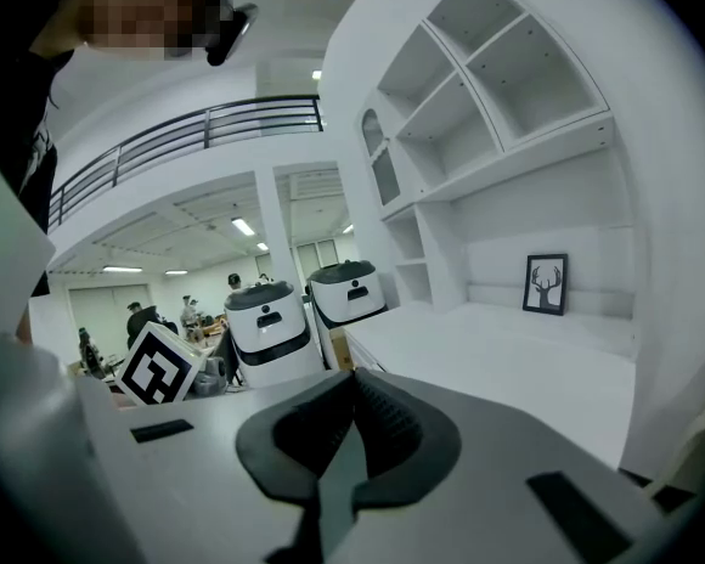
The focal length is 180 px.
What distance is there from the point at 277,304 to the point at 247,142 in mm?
2055

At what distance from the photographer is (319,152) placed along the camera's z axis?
201.7cm

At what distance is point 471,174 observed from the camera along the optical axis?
467mm

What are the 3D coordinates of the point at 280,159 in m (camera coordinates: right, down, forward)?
(-0.868, -1.458, 1.875)

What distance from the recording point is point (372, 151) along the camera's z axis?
2.950ft

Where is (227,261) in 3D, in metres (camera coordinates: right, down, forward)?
(-3.294, -0.520, 4.322)

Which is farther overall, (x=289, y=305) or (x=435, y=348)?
(x=289, y=305)

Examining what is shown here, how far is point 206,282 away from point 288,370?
4525 mm

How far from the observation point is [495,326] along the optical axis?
0.547 metres

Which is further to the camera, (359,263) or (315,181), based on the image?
(315,181)

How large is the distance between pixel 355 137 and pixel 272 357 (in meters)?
1.989

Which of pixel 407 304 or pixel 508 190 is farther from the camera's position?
pixel 407 304

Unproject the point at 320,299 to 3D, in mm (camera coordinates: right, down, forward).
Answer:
(-249, 137, 1409)

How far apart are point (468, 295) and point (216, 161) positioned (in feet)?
9.066

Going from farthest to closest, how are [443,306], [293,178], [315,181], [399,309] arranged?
[315,181] → [293,178] → [399,309] → [443,306]

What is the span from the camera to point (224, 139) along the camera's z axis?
1.781 meters

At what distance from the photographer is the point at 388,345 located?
65.0 cm

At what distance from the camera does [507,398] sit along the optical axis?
0.274m

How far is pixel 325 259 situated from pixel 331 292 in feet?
9.098

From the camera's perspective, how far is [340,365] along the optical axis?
110.9 centimetres

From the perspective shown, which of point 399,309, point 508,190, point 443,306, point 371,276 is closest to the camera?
point 508,190

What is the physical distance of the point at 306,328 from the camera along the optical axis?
1.387m

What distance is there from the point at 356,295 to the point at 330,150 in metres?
1.956
